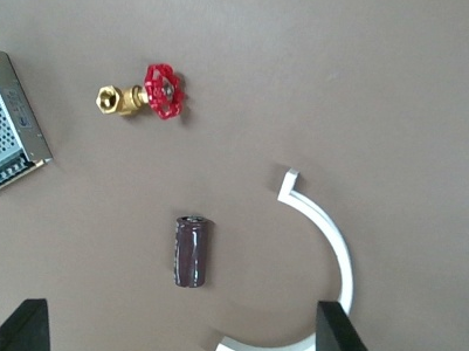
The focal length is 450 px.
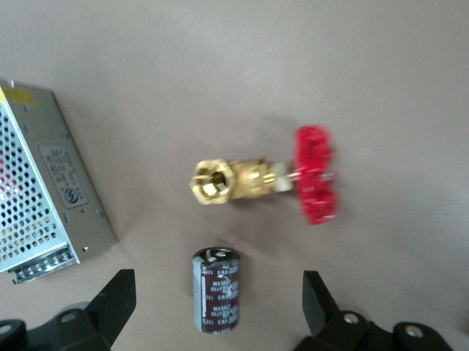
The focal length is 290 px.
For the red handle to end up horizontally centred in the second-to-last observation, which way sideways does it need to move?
right

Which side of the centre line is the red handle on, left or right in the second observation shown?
right

